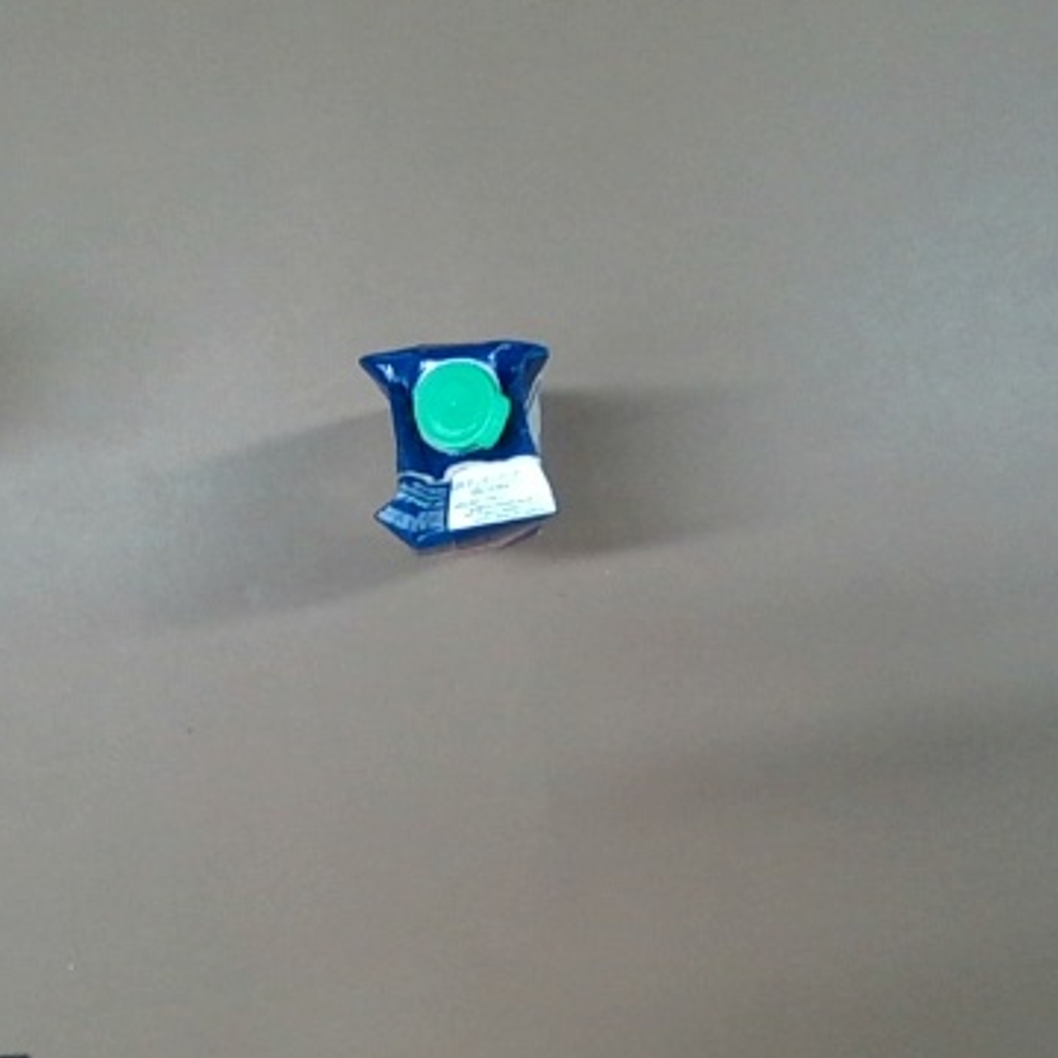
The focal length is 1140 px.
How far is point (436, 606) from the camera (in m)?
0.61
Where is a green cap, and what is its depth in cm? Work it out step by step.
Pixel: (465, 409)
Opposite edges: (453, 359), (469, 451)
Size in the image = sqrt((469 - 453)**2 + (451 - 359)**2) = 93 px
True size ~ 3.3 cm
Depth = focal length * true size / size in the image = 1140 * 3.3 / 93 = 40.5 cm
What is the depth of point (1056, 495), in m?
0.59
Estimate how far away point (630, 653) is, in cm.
61.3
